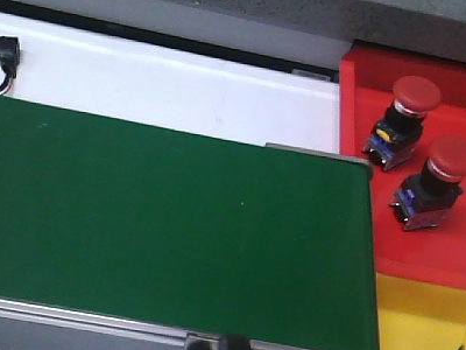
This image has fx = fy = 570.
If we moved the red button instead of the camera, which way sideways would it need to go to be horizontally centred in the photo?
left
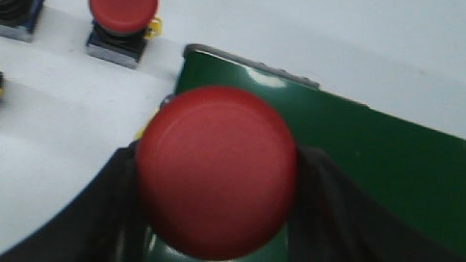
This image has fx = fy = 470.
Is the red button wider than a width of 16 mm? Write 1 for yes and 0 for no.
1
